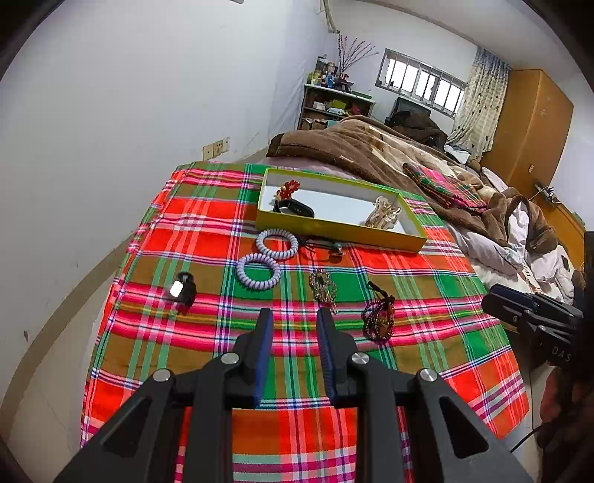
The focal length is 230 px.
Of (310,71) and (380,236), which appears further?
(310,71)

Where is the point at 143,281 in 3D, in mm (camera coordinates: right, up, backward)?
(-171, -29, -219)

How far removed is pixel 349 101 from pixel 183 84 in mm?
1890

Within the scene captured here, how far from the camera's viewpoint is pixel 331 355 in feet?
0.25

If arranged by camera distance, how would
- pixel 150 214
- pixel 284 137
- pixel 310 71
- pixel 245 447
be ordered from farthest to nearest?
pixel 310 71 → pixel 284 137 → pixel 150 214 → pixel 245 447

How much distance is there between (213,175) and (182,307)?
0.967 feet

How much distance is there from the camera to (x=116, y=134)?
539 millimetres

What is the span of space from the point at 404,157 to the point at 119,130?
47.79 inches

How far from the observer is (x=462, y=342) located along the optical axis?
0.23 metres

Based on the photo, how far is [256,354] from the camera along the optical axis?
0.08 m

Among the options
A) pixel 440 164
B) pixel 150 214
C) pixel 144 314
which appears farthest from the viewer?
pixel 440 164

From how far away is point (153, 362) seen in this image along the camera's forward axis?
0.534ft

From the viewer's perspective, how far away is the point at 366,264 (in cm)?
30.4

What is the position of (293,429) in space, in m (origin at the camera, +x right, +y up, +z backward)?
(0.000, -0.141, -0.147)

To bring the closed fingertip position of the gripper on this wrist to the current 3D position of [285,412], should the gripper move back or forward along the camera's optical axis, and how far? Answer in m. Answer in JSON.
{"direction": "forward", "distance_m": 0.026}

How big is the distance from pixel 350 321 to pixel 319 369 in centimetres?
6.7

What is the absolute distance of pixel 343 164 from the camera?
0.56 m

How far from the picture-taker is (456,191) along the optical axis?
798 mm

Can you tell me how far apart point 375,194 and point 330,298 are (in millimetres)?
282

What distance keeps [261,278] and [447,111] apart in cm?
295.2

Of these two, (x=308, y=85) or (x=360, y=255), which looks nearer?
(x=360, y=255)

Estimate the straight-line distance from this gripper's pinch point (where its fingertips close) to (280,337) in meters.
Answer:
0.09

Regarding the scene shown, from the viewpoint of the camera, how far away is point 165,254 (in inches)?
9.94

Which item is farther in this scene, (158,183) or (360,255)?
(158,183)

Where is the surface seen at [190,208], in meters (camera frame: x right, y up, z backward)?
(-0.159, 0.073, -0.325)

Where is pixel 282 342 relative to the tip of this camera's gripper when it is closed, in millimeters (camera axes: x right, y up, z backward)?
(-10, -48, -77)

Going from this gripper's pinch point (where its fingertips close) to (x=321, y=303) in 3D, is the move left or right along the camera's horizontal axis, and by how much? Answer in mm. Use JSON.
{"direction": "right", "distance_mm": 32}
